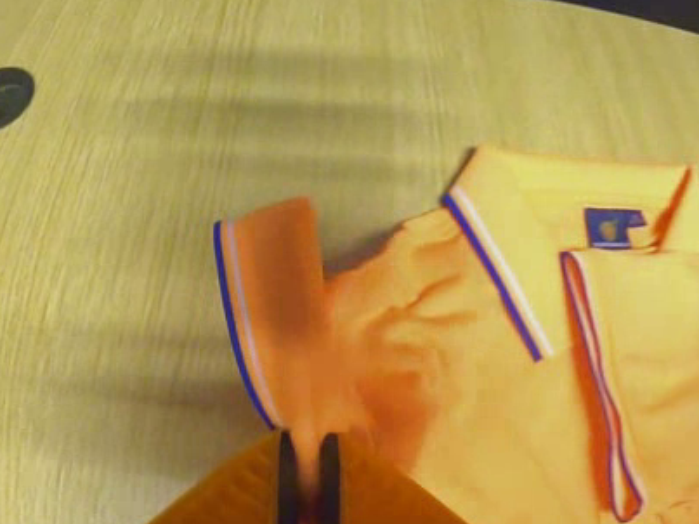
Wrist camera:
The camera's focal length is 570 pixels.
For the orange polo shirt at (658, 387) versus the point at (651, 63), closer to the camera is the orange polo shirt at (658, 387).
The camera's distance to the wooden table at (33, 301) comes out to 25.3 cm.
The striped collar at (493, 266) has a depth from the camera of 27.4 cm.
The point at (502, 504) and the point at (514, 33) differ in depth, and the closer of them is the point at (502, 504).
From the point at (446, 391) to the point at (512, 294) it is 6.4 cm.
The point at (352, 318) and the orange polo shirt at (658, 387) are 16.5 cm apart.
